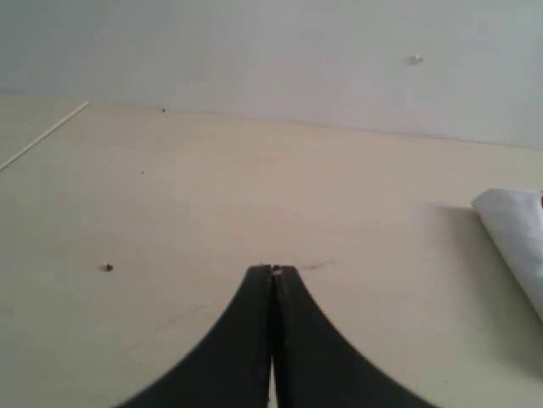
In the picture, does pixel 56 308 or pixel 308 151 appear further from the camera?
pixel 308 151

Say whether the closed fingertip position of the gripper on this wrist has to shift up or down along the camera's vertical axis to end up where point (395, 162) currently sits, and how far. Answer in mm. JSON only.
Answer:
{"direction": "up", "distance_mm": 64}

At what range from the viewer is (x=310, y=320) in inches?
3.37

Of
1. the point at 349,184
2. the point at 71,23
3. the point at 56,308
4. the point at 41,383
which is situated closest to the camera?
the point at 41,383

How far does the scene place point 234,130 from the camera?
0.65m

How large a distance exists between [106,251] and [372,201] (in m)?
0.30

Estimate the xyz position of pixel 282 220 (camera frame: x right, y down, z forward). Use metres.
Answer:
(0.013, 0.039, 0.458)

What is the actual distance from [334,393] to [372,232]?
1.318 ft

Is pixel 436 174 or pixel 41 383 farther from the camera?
pixel 436 174

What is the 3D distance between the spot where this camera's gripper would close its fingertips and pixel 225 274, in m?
0.27

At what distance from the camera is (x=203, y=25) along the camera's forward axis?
0.61 metres

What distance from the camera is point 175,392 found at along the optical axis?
0.06m

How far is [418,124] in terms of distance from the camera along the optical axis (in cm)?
67.3

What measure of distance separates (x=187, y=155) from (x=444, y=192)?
1.108 feet

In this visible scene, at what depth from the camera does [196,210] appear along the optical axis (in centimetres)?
46.1

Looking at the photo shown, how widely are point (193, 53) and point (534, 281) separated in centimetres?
52.1

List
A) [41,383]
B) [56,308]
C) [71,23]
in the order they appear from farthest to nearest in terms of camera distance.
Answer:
[71,23] > [56,308] > [41,383]

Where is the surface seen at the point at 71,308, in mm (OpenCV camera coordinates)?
(-159, 98, 337)

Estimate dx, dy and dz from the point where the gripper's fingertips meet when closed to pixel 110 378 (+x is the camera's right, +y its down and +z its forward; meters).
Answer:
(-0.111, 0.101, 0.170)

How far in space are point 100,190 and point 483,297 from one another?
40.9cm

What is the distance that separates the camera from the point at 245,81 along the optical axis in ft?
2.14

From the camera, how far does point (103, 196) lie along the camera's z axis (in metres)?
0.47

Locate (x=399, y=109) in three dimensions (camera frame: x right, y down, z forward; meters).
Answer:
(0.203, -0.119, 0.660)

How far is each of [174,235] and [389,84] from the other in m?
0.41

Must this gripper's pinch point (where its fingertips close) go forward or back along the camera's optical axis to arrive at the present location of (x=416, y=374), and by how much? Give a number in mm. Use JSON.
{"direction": "forward", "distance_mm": 188}

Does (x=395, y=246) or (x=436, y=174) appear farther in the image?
(x=436, y=174)

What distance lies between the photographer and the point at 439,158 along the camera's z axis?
619 mm
